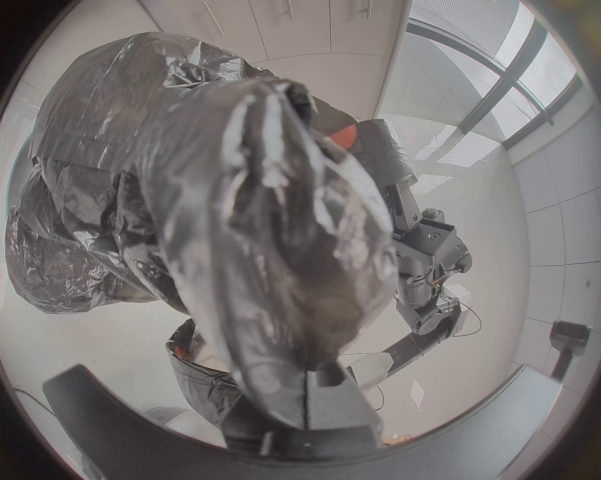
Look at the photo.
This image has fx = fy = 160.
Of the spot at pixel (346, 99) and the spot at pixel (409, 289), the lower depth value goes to the spot at pixel (409, 289).
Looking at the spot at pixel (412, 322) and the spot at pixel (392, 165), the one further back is the spot at pixel (412, 322).
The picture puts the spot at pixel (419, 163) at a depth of 104.8 centimeters.
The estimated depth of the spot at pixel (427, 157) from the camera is 104.4 centimeters.
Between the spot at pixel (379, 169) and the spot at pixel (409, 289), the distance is 16.6 centimeters.
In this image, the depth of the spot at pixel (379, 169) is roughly 11.6 centimeters.
